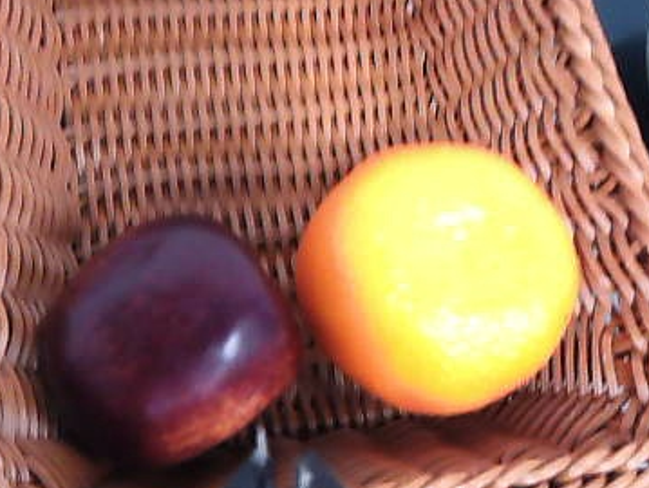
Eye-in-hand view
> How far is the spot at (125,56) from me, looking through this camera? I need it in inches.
11.2 inches
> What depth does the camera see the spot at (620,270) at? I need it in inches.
9.4 inches
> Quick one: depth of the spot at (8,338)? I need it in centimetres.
20.3 centimetres
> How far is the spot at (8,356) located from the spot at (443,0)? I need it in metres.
0.195 metres
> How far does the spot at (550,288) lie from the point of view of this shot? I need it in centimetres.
21.5 centimetres
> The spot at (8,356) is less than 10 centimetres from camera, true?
no
